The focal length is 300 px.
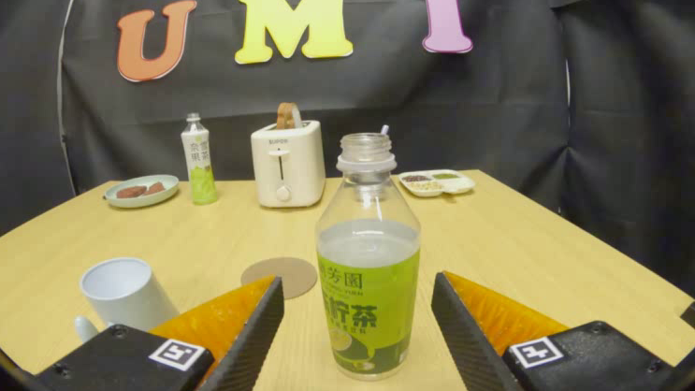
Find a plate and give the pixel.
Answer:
[141, 191]

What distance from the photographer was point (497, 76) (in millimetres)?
771

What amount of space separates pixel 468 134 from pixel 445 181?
0.293 metres

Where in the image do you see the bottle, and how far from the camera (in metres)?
(368,267), 0.152 metres

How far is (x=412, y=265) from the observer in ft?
0.534

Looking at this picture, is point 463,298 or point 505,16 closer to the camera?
point 463,298

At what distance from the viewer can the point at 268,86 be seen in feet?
2.558

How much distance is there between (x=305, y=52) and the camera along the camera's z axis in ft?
2.480

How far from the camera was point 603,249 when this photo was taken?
0.986ft

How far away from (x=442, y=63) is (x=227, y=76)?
25.00 inches

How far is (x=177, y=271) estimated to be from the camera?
34.1 cm

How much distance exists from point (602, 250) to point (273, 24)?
0.979 metres

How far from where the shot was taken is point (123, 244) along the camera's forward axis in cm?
38.9

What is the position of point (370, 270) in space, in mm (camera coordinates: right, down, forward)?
(12, 45, 152)

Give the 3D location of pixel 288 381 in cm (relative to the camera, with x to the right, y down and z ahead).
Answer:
(-4.8, 17.3, 19.2)

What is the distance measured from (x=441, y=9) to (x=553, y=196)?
821 millimetres

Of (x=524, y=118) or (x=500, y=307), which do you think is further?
(x=524, y=118)

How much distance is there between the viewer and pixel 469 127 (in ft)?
2.712

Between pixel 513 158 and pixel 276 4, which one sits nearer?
pixel 276 4

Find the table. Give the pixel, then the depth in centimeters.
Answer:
[520,229], 41.4 centimeters
